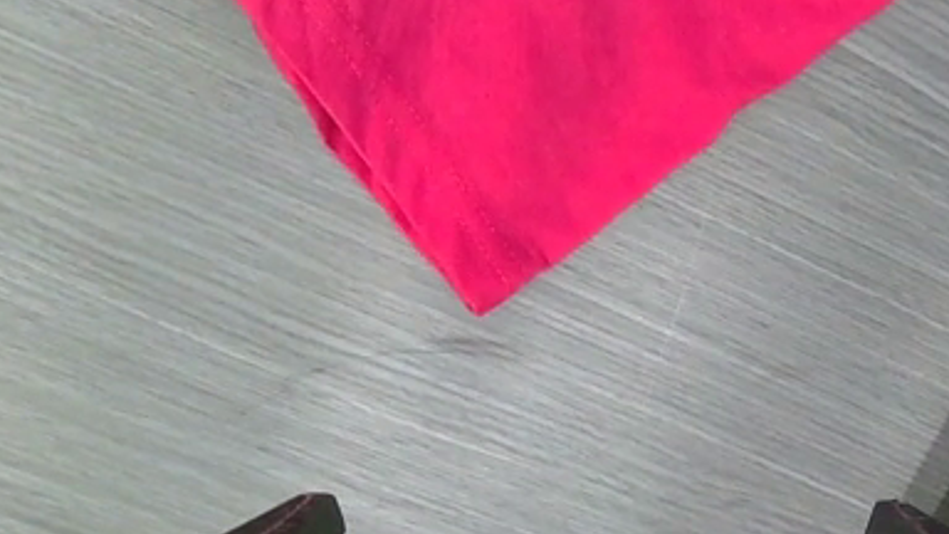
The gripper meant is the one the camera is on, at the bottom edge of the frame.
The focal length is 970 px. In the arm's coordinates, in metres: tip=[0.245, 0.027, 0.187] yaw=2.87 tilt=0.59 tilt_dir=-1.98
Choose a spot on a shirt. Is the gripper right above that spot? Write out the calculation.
Shirt: pixel (564, 6)
Where the gripper would land: (558, 302)
Offset right in the picture ≈ 0.002 m
Offset up in the picture ≈ 0.090 m
Picture right, in the arm's axes = (cos(yaw), sin(yaw)) = (cos(2.87), sin(2.87)) = (-0.963, 0.268)
Picture up, in the arm's axes = (-sin(yaw), cos(yaw)) = (-0.268, -0.963)
Move = offset right × picture right + offset up × picture up = 0.002 × (-0.963, 0.268) + 0.090 × (-0.268, -0.963) = (-0.026, -0.086) m
Target = tip + move = (0.245, 0.027) + (-0.026, -0.086) = (0.219, -0.059) m
Distance to move = √((-0.026)² + (-0.086)²) = 0.090 m
Lined up (within 0.02 m)? 0.090 ≥ 0.02, so no
